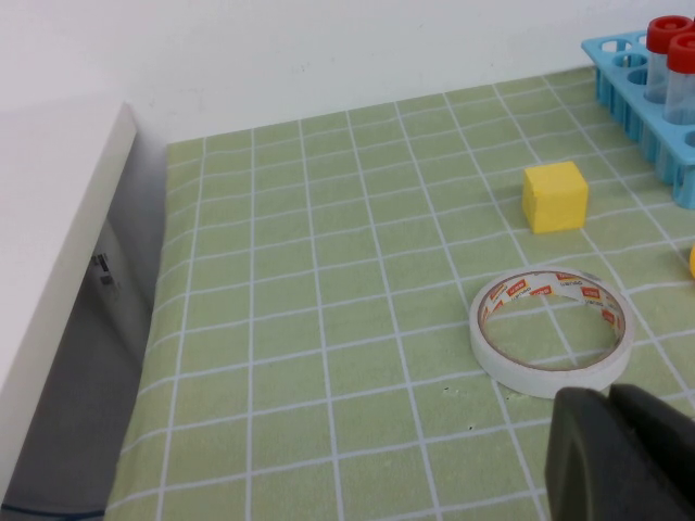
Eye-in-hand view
what is distance between the surface at [276, 42] and the white panel at [54, 281]
Answer:
0.324m.
What's the distance from my viewpoint to the white panel at [54, 281]?
Answer:
0.447m.
Check: the surface at [45, 92] nearer than 1m to camera?
Answer:
Yes.
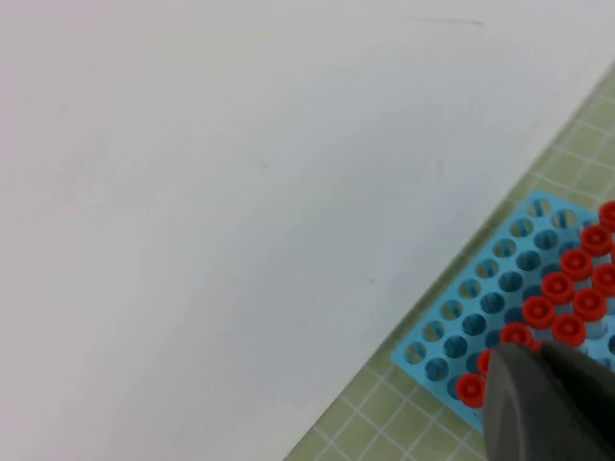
what is distance between the rack at [480, 299] and the surface at [230, 367]
Answer:
0.284m.
What's the distance from my viewpoint to the surface at [377, 146]?
Answer:
0.558m.
Check: the rack at [480, 299] nearer than 0.95m to camera?
Answer:
Yes.
